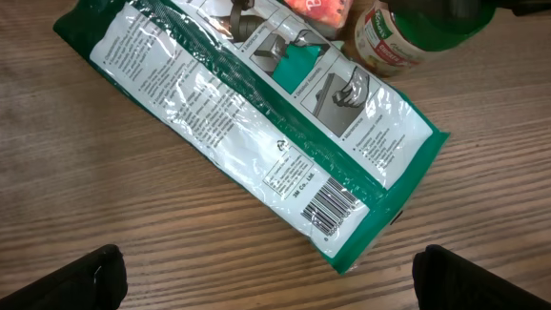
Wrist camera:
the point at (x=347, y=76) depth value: 22.1 centimetres
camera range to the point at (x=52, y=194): 23.6 centimetres
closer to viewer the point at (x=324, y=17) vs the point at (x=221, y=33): the point at (x=221, y=33)
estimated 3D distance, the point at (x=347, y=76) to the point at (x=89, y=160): 20.7 centimetres
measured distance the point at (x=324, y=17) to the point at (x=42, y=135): 23.9 centimetres
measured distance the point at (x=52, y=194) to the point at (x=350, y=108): 23.4 centimetres
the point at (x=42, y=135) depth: 23.6 centimetres
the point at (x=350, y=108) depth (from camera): 22.3 centimetres
